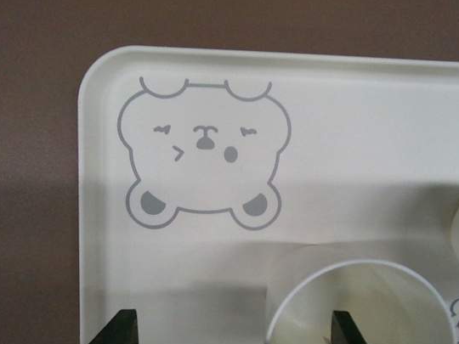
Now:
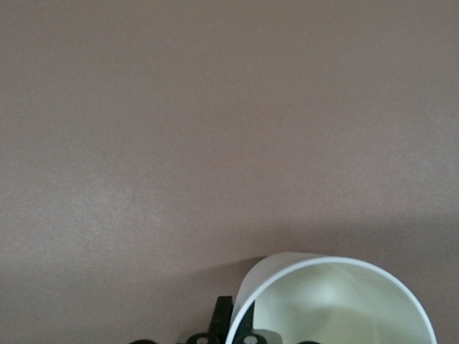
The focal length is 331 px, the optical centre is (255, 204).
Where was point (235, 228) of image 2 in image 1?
out of view
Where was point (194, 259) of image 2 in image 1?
out of view
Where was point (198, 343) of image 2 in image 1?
on the gripper
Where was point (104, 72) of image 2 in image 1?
out of view
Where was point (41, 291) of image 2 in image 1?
out of view
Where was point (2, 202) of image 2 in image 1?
out of view
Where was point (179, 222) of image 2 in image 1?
out of view
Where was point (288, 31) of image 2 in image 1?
out of view
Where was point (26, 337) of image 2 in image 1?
out of view
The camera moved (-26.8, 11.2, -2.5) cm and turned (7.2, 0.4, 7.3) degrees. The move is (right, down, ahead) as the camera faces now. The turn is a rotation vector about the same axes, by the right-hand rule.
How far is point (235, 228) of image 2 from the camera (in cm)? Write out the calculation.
In image 1: out of view, so can't triangulate
Depth ≈ 20.3 cm
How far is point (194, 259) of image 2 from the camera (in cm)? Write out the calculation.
In image 1: out of view, so can't triangulate
Depth ≈ 19.9 cm
